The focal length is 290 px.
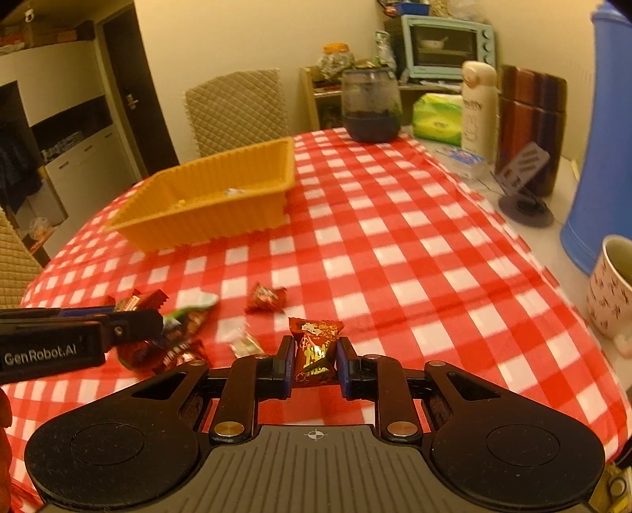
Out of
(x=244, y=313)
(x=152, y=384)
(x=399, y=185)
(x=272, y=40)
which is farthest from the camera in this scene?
(x=272, y=40)

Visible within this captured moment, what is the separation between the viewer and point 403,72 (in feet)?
3.331

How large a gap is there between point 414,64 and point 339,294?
117.1 centimetres

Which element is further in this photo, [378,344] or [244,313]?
[244,313]

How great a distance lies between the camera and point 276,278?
0.303 metres

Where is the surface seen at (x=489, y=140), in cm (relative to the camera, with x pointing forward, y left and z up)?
(42.0, -30.9, 23.6)

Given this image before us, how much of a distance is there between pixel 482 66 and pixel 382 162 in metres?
0.261

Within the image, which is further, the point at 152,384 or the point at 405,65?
the point at 405,65

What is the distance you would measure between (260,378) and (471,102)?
1.728ft

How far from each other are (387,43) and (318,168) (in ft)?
3.323

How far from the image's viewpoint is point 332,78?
1062 mm

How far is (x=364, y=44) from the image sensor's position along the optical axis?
1.102 metres

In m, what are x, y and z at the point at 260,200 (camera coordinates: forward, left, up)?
(0.326, 0.063, 0.083)

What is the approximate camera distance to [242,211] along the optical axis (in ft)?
1.107

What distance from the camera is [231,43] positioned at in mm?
1052

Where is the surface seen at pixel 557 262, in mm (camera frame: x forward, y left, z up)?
(253, -275, 12)

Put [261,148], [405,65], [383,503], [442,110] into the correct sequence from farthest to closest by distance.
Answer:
[405,65], [442,110], [261,148], [383,503]

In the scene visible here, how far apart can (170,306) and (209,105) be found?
1.110 m

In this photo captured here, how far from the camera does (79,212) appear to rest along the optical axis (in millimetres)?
1860

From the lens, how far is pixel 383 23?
1.025 m

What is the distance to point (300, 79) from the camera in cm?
121.0

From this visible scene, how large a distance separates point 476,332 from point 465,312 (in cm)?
2.2

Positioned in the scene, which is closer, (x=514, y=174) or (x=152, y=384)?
(x=152, y=384)
